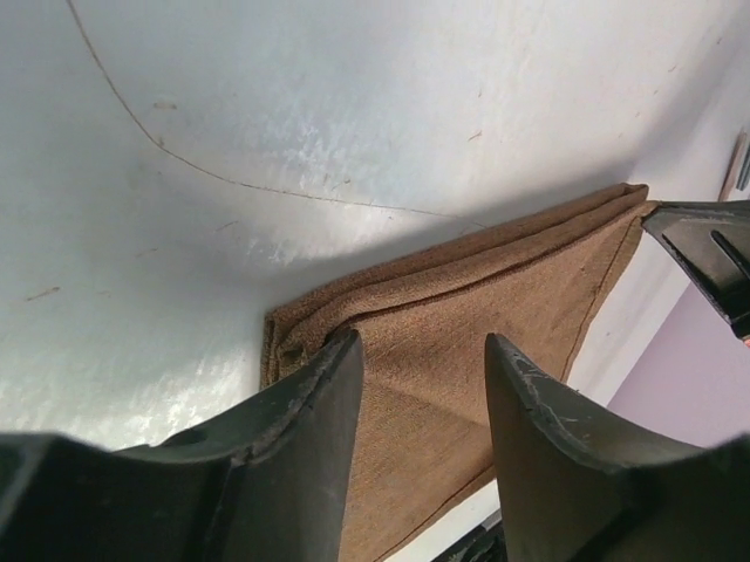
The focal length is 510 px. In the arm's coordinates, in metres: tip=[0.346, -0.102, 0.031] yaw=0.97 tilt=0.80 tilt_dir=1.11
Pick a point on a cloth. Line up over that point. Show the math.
Cloth: pixel (513, 281)
Where the gripper would land: (378, 314)
Error right in the image ≈ 0.068 m
Error up in the image ≈ -0.031 m (as if seen from straight overhead; perspective puts the point's pixel above the landing spot)
Image right, in the arm's axes = (cos(yaw), sin(yaw)) = (cos(0.97), sin(0.97)) = (0.565, 0.825)
Image up, in the arm's axes = (-sin(yaw), cos(yaw)) = (-0.825, 0.565)
Move = error right × image right + error up × image up = 0.068 × (0.565, 0.825) + (-0.031) × (-0.825, 0.565) = (0.064, 0.039) m
Goal = tip + move = (0.346, -0.102) + (0.064, 0.039) = (0.410, -0.063) m
Length of the move = √(0.064² + 0.039²) = 0.075 m
Lined up before the move (within 0.02 m)? 0.075 ≥ 0.02, so no
